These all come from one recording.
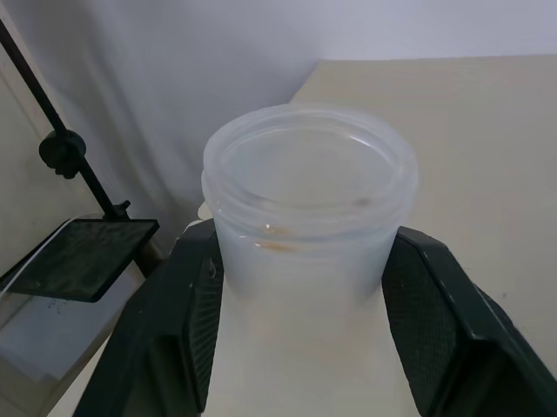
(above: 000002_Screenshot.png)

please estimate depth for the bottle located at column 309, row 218 It's about 6.9cm away.
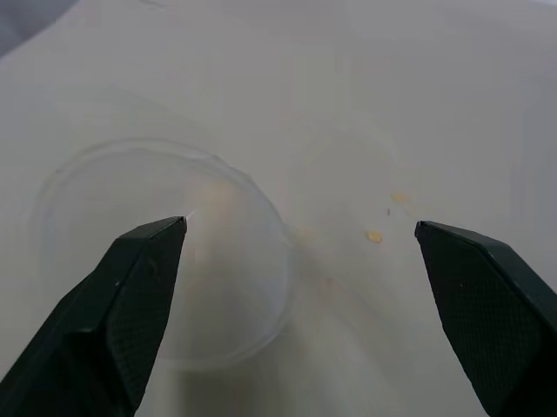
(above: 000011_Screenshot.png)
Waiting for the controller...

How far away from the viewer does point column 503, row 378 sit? Around 6.3cm.
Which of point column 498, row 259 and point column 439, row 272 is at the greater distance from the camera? Point column 439, row 272 is the more distant one.
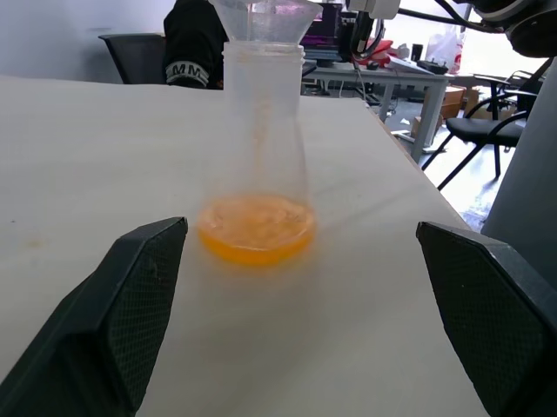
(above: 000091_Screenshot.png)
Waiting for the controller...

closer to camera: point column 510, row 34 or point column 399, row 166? Should be point column 510, row 34.
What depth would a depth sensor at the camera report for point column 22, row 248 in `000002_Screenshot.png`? Roughly 79.9cm.
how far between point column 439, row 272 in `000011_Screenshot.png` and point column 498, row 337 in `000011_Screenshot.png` ~2.5cm
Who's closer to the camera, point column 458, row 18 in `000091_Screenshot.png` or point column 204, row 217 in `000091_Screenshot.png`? point column 204, row 217 in `000091_Screenshot.png`
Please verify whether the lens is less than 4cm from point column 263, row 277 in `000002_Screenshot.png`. no
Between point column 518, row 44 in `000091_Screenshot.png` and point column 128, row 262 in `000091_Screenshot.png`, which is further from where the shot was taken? That would be point column 518, row 44 in `000091_Screenshot.png`.
